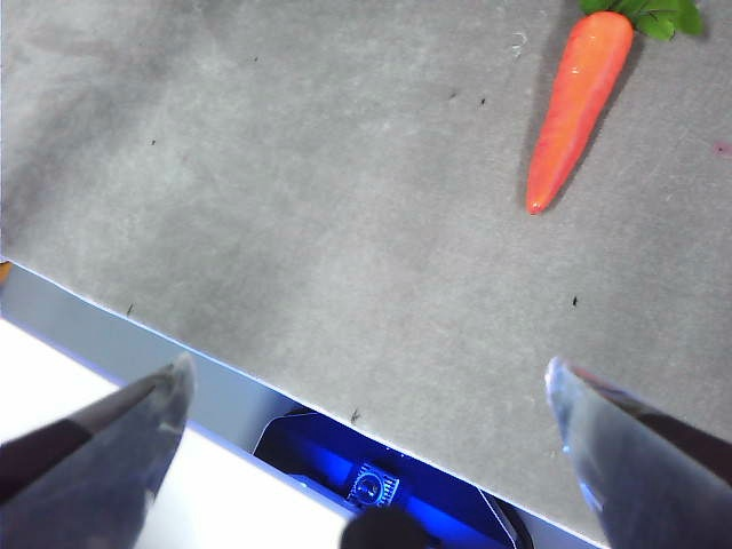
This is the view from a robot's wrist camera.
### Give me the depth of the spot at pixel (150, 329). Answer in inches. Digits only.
16.5

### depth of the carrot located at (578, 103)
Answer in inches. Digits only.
13.4

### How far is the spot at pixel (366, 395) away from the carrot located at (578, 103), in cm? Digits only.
24.0

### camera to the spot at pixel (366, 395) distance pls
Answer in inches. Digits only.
13.9

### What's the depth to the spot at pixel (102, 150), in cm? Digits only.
49.8

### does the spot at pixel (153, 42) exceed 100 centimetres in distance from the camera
no

